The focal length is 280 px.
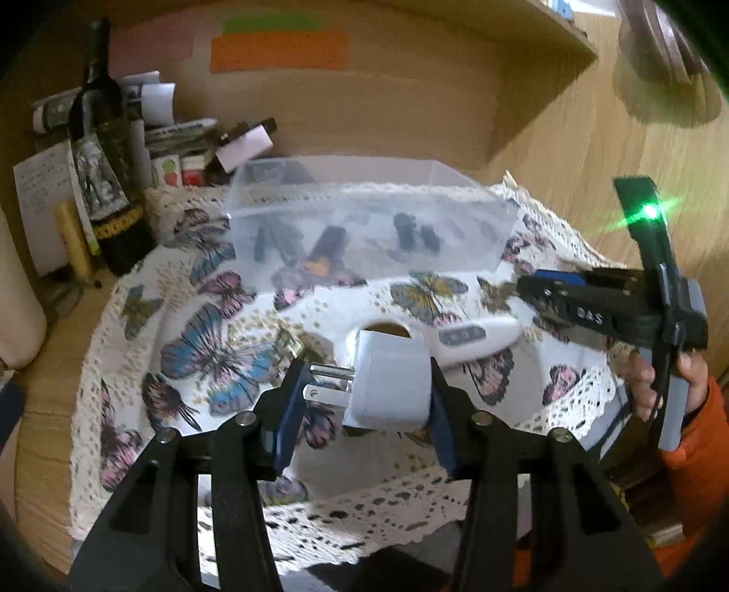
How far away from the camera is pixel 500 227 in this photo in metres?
0.245

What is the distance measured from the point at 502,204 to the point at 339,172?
0.683 feet

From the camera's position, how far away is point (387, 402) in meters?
0.085

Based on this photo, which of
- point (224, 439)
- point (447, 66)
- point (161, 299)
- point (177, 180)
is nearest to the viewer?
point (224, 439)

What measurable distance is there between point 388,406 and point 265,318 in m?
0.137

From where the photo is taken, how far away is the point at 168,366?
148mm

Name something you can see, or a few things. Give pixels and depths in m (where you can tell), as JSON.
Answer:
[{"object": "dark wine bottle", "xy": [107, 169]}, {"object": "white plug adapter", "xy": [387, 387], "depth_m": 0.088}]

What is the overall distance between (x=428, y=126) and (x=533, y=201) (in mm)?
229

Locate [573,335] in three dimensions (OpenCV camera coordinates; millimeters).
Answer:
(199, 39, 209)

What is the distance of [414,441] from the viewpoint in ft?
0.447

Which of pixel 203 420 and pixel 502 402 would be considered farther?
pixel 502 402

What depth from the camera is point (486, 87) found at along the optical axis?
39.6cm

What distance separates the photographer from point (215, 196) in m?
0.295

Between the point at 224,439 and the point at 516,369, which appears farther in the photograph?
the point at 516,369

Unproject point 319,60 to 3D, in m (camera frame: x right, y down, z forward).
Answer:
(-0.066, -0.351, 0.306)

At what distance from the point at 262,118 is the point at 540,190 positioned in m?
0.475

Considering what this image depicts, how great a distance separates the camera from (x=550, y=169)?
0.366 metres

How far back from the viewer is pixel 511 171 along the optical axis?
1.480 ft
